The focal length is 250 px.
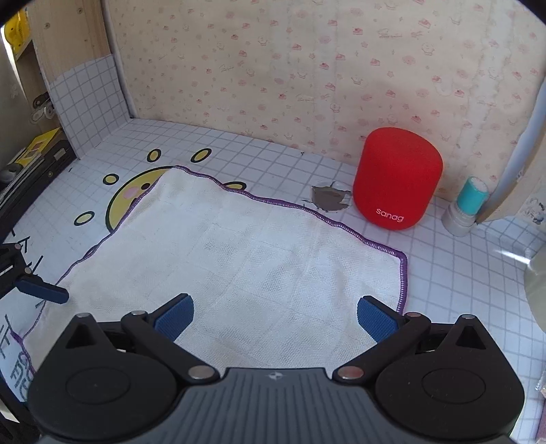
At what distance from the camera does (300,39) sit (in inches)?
7.84

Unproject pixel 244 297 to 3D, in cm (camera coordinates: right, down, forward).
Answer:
(-2.4, 4.7, 19.5)

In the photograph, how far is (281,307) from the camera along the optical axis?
18.9cm

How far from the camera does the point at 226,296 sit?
7.67 inches

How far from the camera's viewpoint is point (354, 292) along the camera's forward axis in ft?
0.639

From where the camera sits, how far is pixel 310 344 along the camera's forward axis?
0.171m

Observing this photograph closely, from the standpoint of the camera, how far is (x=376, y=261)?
212mm

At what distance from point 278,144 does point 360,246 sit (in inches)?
7.10

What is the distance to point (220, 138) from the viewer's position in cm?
33.6

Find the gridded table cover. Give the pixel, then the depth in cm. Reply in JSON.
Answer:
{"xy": [443, 273], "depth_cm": 20.0}

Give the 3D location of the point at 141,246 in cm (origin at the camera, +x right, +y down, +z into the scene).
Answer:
(-13.0, 0.9, 22.4)

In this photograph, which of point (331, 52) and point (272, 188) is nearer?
point (331, 52)

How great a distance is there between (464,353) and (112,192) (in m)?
0.356

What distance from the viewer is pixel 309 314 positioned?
185 millimetres

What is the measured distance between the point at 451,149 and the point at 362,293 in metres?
0.179

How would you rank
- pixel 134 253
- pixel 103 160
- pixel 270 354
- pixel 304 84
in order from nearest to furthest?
pixel 270 354 < pixel 134 253 < pixel 304 84 < pixel 103 160

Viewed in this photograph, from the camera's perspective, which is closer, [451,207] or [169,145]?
[451,207]

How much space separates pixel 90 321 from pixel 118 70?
467 mm
